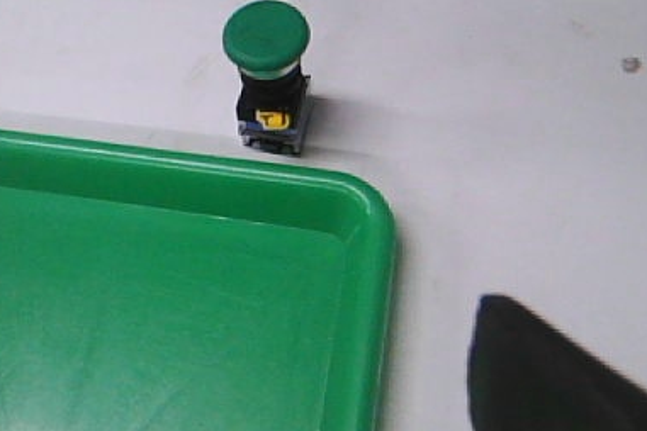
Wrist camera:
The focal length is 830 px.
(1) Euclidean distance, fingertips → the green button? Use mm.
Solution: 259 millimetres
